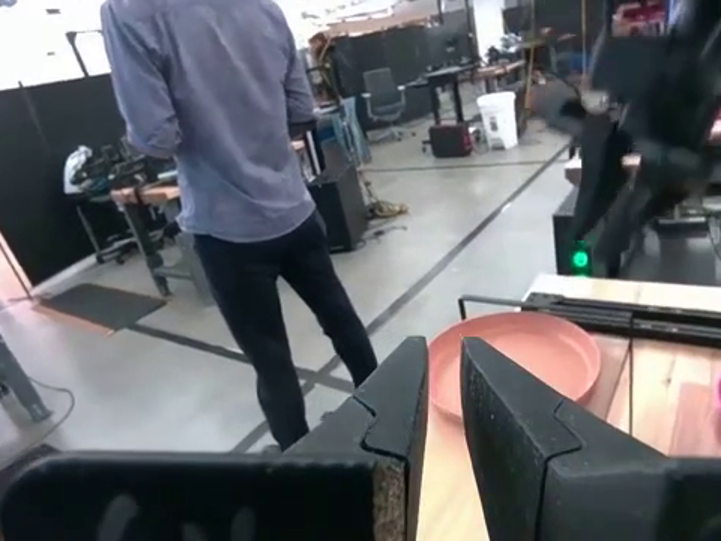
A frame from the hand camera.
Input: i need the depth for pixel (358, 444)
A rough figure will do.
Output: 0.06m
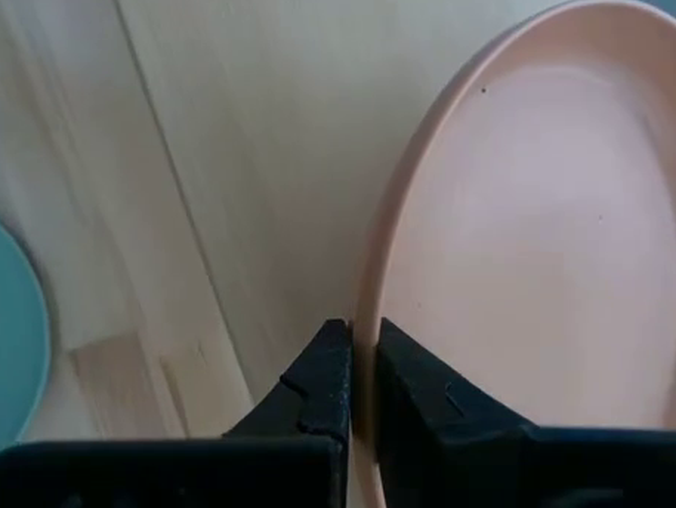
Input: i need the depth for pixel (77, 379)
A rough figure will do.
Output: 0.25m
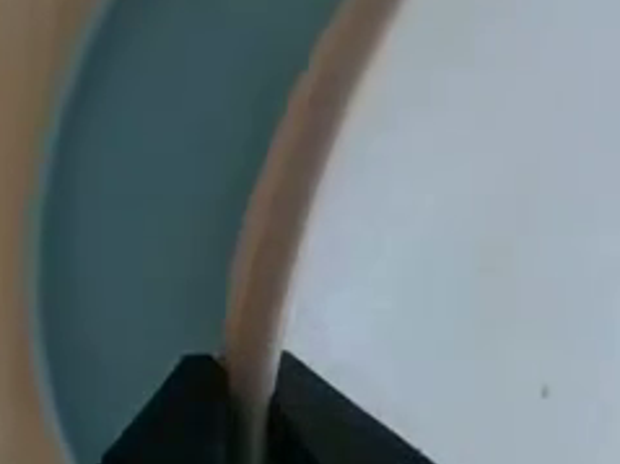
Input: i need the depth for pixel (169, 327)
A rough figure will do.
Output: 0.17m
